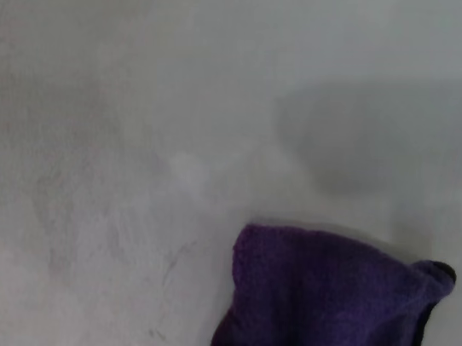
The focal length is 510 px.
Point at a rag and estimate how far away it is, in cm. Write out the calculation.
Location: (331, 290)
Endpoints: (234, 285), (454, 285)
Apparent size = 454 − 234 = 220 px
Actual size ≈ 8.4 cm
Depth = focal length × actual size ÷ apparent size = 510 × 8.4 ÷ 220 = 19.5 cm
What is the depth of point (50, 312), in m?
0.19
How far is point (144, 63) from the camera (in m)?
0.22
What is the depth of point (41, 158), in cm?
20.8
